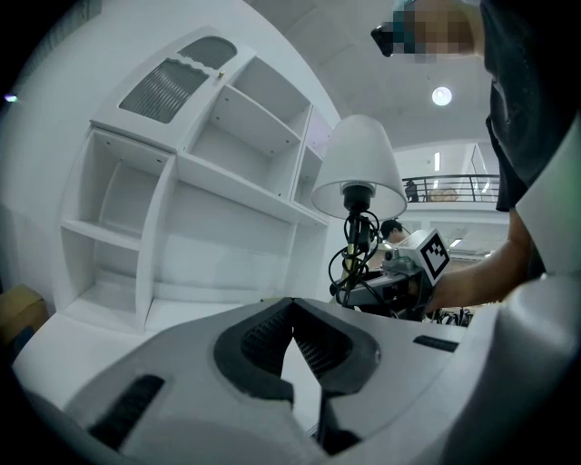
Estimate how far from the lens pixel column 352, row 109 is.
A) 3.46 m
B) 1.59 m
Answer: A)
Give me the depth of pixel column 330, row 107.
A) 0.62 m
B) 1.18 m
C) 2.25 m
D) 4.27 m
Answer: B)
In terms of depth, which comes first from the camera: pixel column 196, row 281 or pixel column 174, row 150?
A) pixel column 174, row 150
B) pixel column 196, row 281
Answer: A)
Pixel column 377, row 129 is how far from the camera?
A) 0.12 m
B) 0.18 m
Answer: B)
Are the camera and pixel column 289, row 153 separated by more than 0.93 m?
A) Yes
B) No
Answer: B)
